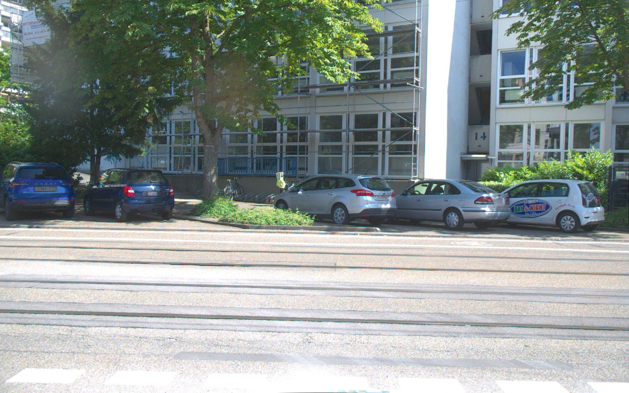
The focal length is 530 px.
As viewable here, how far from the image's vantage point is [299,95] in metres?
25.0

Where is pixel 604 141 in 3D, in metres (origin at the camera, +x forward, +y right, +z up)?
(26.07, 14.02, 2.44)

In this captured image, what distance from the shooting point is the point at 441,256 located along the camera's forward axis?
969 cm

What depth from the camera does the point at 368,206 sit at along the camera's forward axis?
14821 millimetres

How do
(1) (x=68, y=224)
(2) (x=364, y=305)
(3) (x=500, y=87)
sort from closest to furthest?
(2) (x=364, y=305) → (1) (x=68, y=224) → (3) (x=500, y=87)

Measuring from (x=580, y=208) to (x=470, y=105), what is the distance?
61.8 ft

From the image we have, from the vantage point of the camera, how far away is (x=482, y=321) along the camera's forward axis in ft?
17.8

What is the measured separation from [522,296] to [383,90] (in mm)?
18403

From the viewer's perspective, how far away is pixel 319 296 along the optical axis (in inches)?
250

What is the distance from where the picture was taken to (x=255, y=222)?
14.1 m

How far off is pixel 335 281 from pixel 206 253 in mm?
3319

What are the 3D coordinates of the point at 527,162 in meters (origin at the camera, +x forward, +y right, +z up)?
(27.81, 10.92, 1.54)

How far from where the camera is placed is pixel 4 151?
71.6 feet

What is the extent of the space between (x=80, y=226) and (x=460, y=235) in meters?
10.3

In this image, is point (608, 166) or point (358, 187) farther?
point (608, 166)

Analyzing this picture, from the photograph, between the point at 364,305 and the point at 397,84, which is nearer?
the point at 364,305

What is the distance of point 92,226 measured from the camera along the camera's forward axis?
14.5 meters

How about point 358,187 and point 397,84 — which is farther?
point 397,84

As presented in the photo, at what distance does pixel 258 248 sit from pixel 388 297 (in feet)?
15.0

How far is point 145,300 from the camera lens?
239 inches

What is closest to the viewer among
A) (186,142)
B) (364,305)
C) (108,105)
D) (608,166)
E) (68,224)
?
(364,305)

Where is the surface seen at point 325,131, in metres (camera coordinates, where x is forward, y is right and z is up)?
(24.50, 0.27, 2.75)

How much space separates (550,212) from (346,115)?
11.9m
